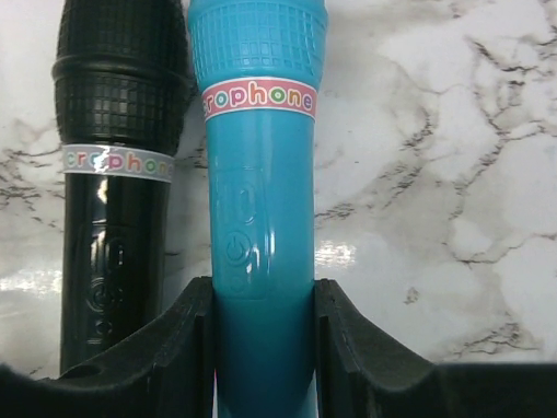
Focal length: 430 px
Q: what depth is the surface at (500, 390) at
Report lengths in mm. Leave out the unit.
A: 31
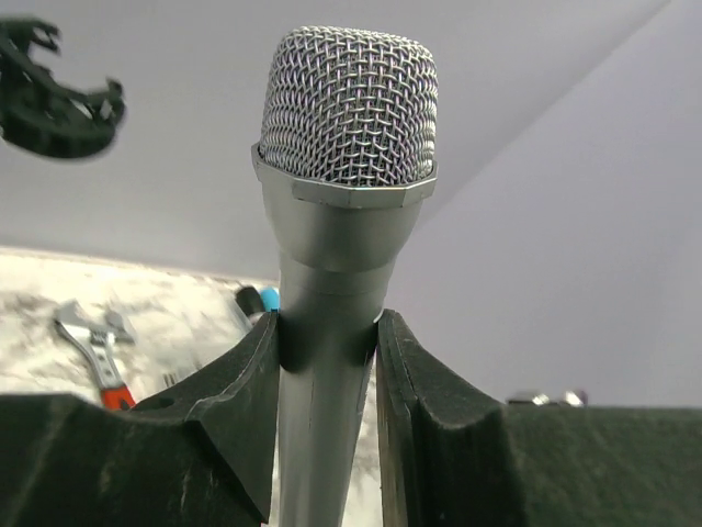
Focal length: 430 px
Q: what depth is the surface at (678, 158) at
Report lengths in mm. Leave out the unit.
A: 752
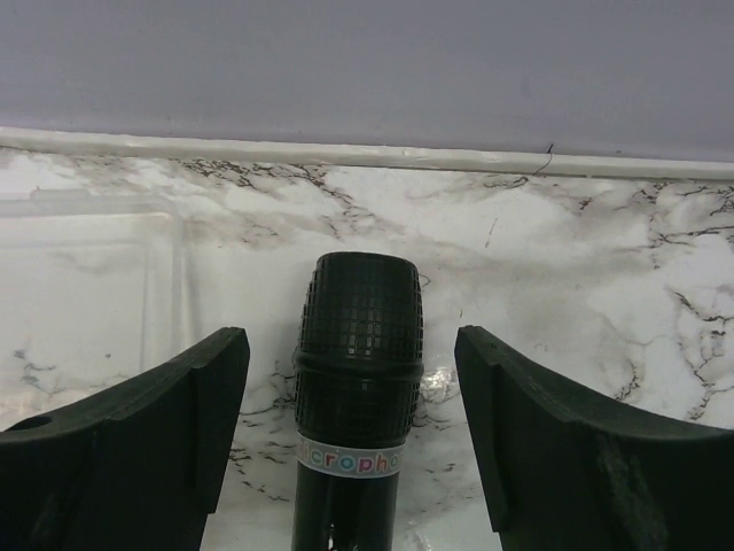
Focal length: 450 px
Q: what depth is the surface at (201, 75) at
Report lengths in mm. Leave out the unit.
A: 152
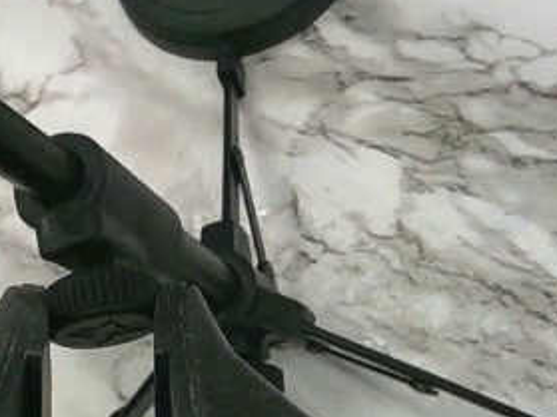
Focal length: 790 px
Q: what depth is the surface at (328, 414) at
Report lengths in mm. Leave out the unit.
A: 268
